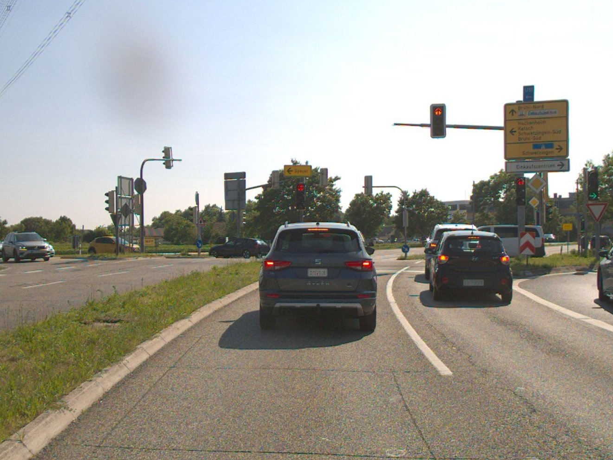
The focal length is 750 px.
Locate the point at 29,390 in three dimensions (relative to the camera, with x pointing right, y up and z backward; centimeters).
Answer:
(-234, -129, -626)

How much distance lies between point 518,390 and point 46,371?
179 inches

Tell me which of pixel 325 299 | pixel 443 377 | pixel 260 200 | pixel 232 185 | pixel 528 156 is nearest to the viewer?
pixel 443 377

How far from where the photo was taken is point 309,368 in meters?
8.30

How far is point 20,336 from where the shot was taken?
9.08 metres

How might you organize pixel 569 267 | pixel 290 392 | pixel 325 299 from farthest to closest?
1. pixel 569 267
2. pixel 325 299
3. pixel 290 392

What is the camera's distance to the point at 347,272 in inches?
429

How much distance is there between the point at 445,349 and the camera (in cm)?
976

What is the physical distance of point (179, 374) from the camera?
7.92 meters

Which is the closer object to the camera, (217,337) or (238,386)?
(238,386)

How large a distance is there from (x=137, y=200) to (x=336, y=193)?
1436 inches

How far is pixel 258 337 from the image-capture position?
10616 mm

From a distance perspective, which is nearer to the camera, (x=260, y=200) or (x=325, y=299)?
(x=325, y=299)

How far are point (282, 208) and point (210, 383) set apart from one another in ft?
218

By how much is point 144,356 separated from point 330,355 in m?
2.25

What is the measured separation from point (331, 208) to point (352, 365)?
66.4 metres

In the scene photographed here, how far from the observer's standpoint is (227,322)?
40.4 ft

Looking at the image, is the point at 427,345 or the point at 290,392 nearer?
the point at 290,392

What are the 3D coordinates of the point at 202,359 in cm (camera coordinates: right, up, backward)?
(-122, -145, -879)

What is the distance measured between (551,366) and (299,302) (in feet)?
11.8

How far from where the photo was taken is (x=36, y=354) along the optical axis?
25.7 ft

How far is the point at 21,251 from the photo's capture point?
40056 millimetres

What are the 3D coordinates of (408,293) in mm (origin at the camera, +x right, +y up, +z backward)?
(2419, -1442, -17996)
